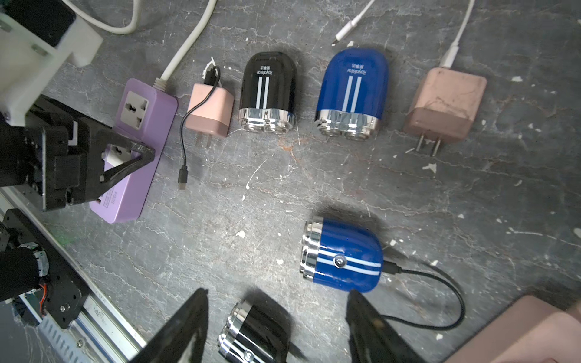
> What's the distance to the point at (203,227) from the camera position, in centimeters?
Roughly 24.6 cm.
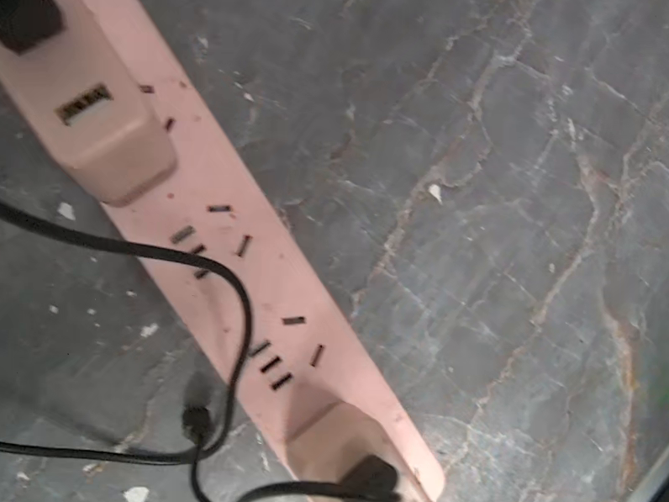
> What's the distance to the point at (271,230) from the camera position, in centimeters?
Roughly 19.2 cm.
